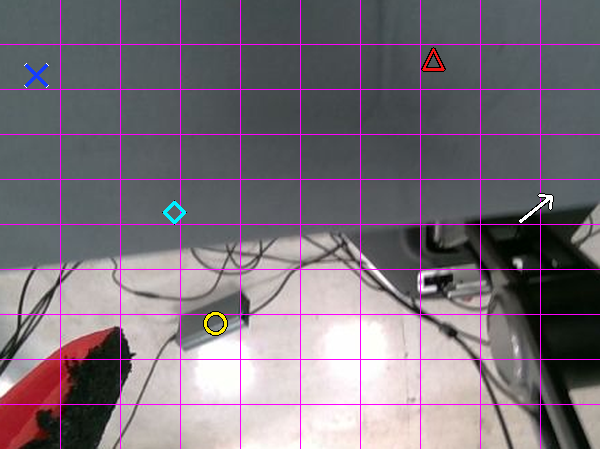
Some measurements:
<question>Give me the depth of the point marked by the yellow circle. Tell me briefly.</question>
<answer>Looks like 54.4 inches.</answer>
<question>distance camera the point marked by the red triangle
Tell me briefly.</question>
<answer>8.0 inches or so.</answer>
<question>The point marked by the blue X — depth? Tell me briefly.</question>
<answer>8.1 inches, roughly.</answer>
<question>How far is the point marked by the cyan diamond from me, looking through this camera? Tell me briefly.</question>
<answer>Approximately 9.6 inches.</answer>
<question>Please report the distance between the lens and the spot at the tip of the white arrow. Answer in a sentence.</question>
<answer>The spot at the tip of the white arrow sits about 9.6 inches away.</answer>
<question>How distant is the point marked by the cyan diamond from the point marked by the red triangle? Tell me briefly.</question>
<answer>Around 5.1 inches.</answer>
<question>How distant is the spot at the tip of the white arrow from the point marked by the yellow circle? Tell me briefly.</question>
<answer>Around 47.8 inches.</answer>
